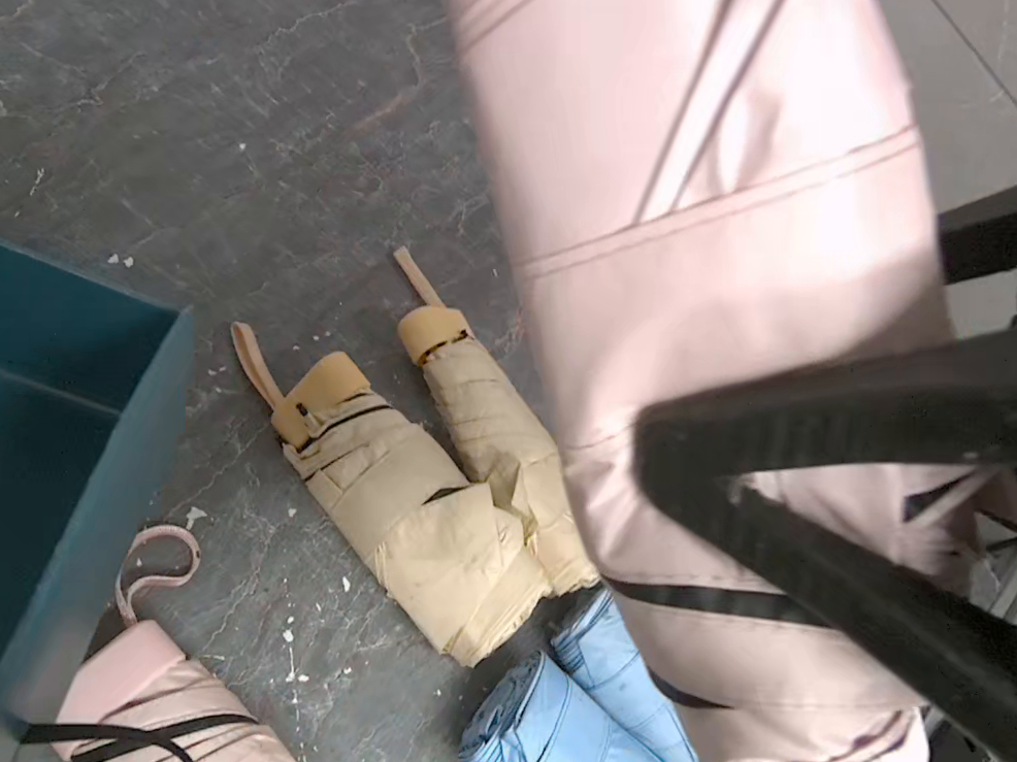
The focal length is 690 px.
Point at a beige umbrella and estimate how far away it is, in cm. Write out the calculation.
Pixel: (506, 446)
Endpoints: (455, 445), (522, 397)
Size in pixels = √((522 − 455)² + (445 − 397)²) = 82 px
Real size ≈ 4.8 cm
Depth = focal length × real size / size in pixels = 690 × 4.8 / 82 = 40.4 cm
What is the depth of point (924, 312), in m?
0.094
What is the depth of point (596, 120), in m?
0.090
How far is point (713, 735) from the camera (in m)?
0.121
